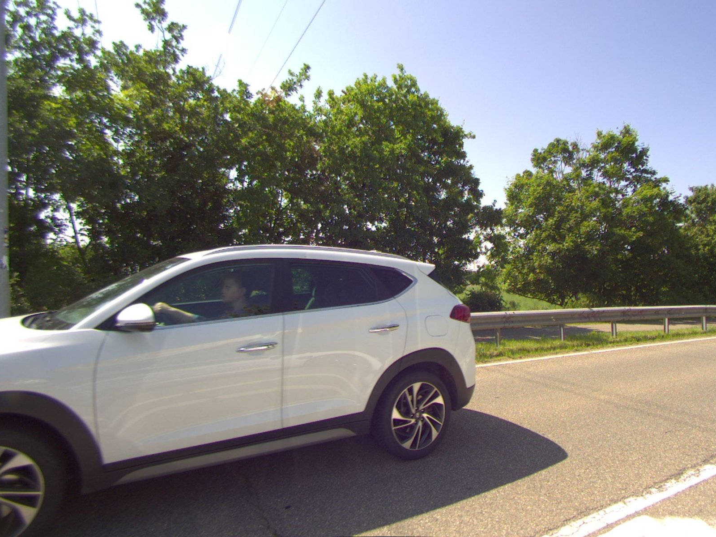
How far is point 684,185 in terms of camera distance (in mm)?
26063

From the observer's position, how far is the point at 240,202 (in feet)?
37.7

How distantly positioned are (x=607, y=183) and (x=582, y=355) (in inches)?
746

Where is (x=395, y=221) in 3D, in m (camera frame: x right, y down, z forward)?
(1.23, -1.46, 14.27)

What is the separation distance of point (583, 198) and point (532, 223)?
8.80ft

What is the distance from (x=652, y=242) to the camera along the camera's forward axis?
20583 mm

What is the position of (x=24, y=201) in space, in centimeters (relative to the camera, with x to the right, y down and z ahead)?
(-799, -154, 1119)

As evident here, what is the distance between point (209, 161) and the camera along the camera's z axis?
11.0 m

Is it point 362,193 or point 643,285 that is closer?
point 362,193

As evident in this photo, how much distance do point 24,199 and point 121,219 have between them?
2.45 meters

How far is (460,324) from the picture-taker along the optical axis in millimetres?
3777

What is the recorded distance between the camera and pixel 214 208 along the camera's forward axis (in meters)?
12.5

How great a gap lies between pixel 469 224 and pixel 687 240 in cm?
1436

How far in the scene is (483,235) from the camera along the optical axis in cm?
1633

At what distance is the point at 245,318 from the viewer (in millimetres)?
3004

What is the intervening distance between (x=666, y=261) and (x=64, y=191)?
2523cm

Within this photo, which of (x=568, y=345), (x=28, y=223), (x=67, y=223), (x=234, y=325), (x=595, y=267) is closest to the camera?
(x=234, y=325)

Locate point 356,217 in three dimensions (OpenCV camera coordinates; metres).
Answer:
(-0.03, -1.41, 12.80)

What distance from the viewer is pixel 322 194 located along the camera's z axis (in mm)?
12783

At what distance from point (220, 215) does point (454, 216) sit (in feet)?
23.0

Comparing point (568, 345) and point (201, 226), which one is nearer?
point (568, 345)

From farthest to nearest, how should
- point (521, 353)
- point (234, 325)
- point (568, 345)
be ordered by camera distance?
point (568, 345)
point (521, 353)
point (234, 325)

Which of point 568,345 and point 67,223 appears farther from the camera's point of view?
point 67,223
